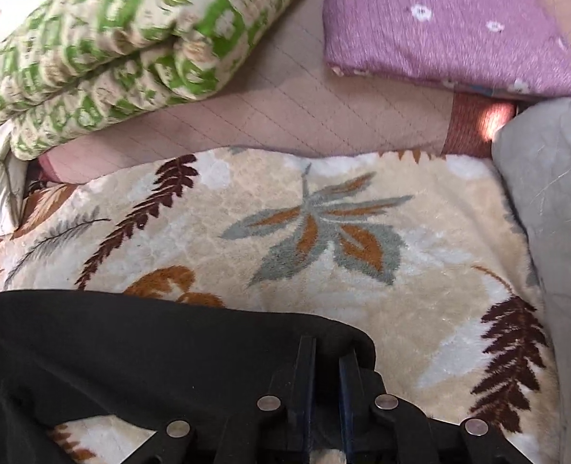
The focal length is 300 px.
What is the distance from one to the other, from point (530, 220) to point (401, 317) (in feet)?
0.486

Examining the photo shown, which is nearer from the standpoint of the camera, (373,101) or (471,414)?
(471,414)

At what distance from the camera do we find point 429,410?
0.152 metres

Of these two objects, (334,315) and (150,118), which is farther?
(150,118)

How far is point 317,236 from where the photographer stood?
26.2 centimetres

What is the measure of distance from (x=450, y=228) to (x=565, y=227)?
109 mm

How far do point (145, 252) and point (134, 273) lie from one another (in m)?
0.025

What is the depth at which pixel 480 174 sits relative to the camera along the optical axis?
0.264m

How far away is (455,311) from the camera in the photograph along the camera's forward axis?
0.190 metres

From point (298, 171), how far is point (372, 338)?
191mm

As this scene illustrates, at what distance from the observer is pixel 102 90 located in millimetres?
249

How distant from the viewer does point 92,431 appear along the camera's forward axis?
0.177 metres

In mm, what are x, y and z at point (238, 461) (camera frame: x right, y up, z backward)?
(-12, -48, -49)

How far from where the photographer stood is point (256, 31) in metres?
0.214

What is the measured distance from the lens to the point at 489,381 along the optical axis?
5.98 inches

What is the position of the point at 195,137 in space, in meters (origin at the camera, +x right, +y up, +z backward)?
(-0.114, 0.119, -0.348)

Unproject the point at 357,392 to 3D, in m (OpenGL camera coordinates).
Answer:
(0.020, -0.046, -0.074)

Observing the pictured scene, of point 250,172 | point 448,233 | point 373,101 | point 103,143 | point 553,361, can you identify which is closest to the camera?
point 553,361

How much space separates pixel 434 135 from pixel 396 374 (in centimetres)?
25.7

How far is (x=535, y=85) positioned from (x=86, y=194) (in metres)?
0.586

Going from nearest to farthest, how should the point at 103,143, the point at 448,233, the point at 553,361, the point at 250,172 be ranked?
the point at 553,361, the point at 448,233, the point at 250,172, the point at 103,143

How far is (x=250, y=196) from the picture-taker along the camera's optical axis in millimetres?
308
